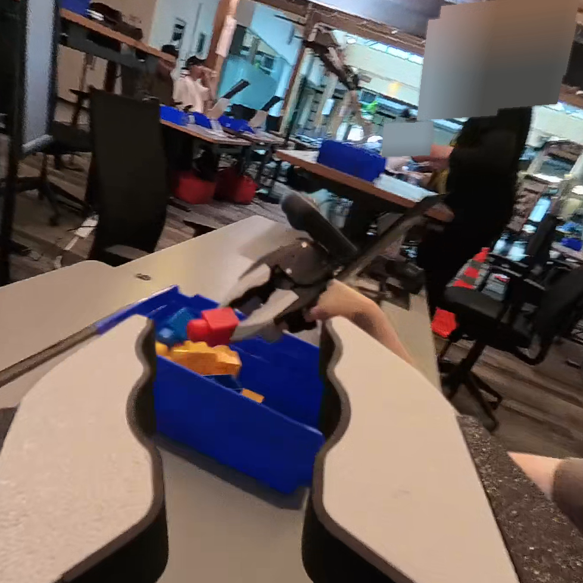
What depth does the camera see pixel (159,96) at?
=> ~453.1 centimeters
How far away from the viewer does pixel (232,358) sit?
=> ~64.2 centimeters
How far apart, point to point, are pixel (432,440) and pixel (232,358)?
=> ~57.0 centimeters
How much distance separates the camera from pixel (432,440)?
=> ~8.7 centimeters
